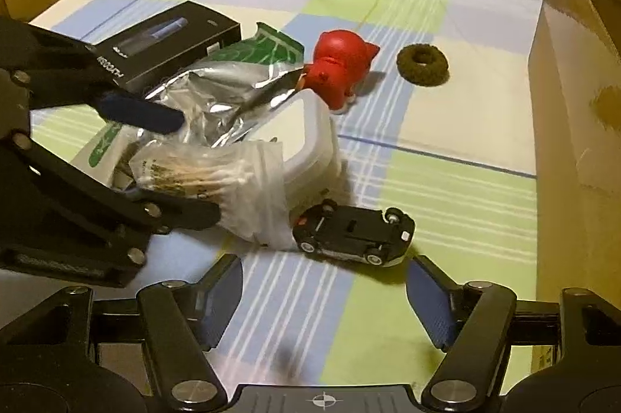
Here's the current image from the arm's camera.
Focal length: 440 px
<question>When the brown scrunchie is moved over to the small black toy car, does it end up farther from the camera or closer to it?</question>
<answer>Closer</answer>
<question>Looking from the small black toy car in the image, is the brown scrunchie up or down?</question>
<answer>Up</answer>
<question>Is the 5.9cm opening of the gripper wide enough for the brown scrunchie? Yes or no?</question>
<answer>Yes</answer>
<question>In the picture, does the path from the red toy to the small black toy car go down or up?</question>
<answer>Down</answer>
<question>Toward which side of the image, left or right, must the brown scrunchie move to be horizontally centred?</question>
<answer>Left</answer>
